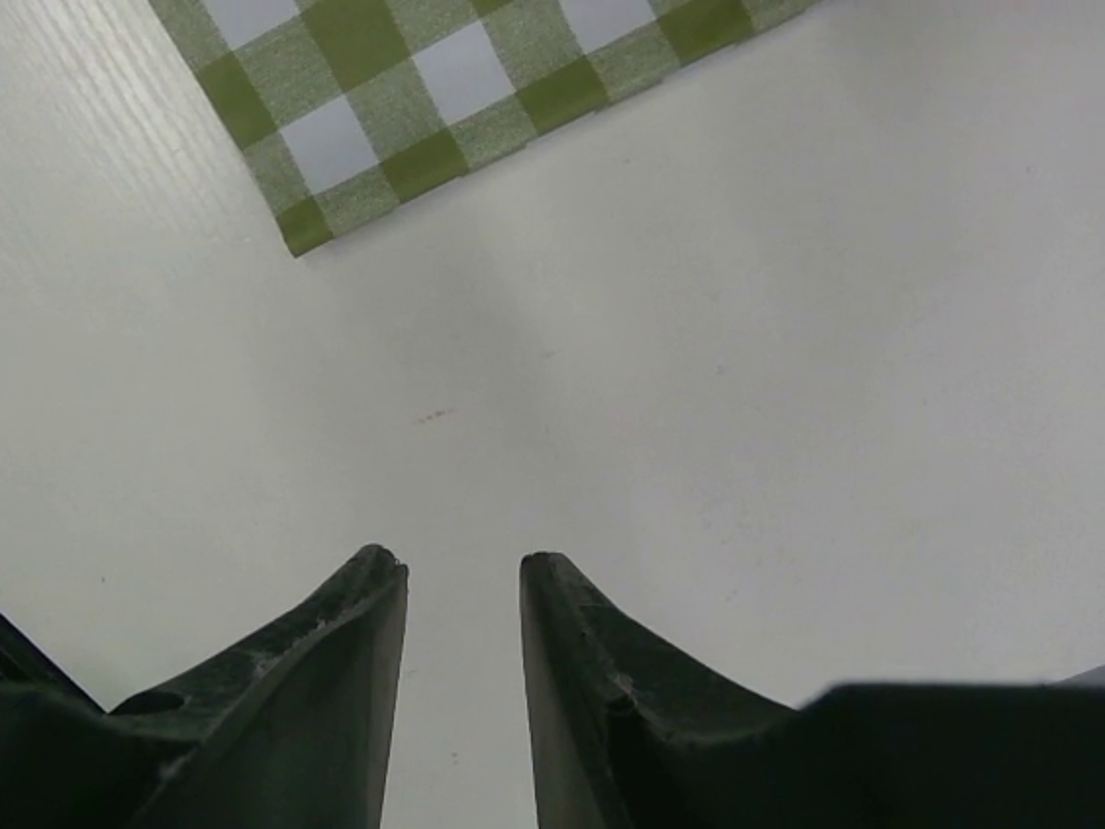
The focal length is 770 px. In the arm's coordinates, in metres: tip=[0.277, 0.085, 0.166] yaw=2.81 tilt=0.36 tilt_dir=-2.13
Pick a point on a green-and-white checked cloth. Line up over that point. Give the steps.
Green-and-white checked cloth: at (353, 102)
Where the gripper would land: (431, 309)
Error right in the image ≈ -0.023 m
Error up in the image ≈ 0.069 m
Image right, in the arm's axes = (cos(yaw), sin(yaw)) = (cos(2.81), sin(2.81)) = (-0.946, 0.326)
Image up, in the arm's axes = (-sin(yaw), cos(yaw)) = (-0.326, -0.946)
Move = error right × image right + error up × image up = -0.023 × (-0.946, 0.326) + 0.069 × (-0.326, -0.946) = (-0.001, -0.073) m
Goal = tip + move = (0.277, 0.085) + (-0.001, -0.073) = (0.276, 0.012) m
Distance to move = √((-0.001)² + (-0.073)²) = 0.073 m
Lined up already (within 0.02 m)? 0.073 ≥ 0.02, so no
